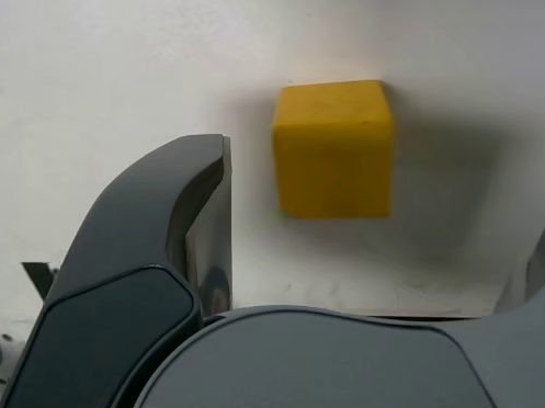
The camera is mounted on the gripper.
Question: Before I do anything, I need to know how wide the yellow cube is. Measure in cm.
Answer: 3.8

